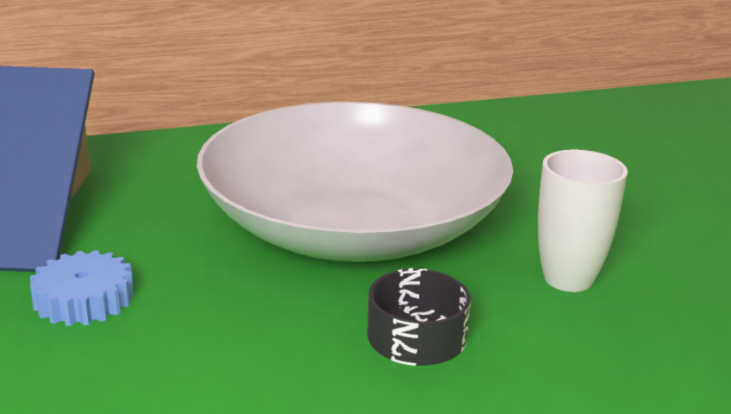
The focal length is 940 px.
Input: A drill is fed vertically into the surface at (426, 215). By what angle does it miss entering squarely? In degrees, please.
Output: 5°
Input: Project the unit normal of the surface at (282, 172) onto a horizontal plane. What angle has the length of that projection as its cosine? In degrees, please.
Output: 55°
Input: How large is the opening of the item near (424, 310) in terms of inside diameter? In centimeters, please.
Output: 4.8 cm
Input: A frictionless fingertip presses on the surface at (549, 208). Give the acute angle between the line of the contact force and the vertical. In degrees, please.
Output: 88°
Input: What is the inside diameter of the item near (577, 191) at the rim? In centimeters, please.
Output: 4.2 cm
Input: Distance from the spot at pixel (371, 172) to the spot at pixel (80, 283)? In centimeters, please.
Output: 22.8 cm
